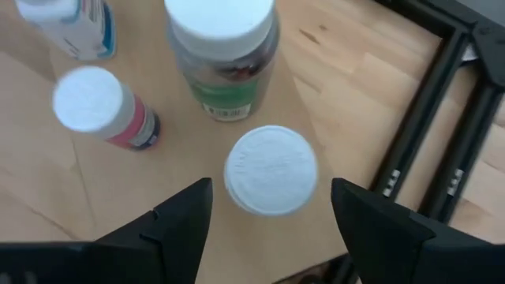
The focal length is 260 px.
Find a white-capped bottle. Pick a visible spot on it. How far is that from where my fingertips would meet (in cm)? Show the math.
Where the fingertips would meet: at (275, 187), depth ≈ 10.9 cm
White-capped bottle: at (270, 169), depth ≈ 11.6 cm
Ahead = object depth - fingertip depth = 11.6 - 10.9 = 0.7 cm
Right of the fingertips ≈ -0.1 cm
Down from the fingertips ≈ -0.7 cm
Straight-line distance = √(ahead² + right² + down²) = √(0.7² + (-0.1)² + (-0.7)²) = 1.0 cm
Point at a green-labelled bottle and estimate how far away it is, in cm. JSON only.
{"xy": [222, 55], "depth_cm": 11.8}
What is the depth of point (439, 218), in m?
0.240
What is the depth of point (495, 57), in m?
0.271
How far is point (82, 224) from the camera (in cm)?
24.3
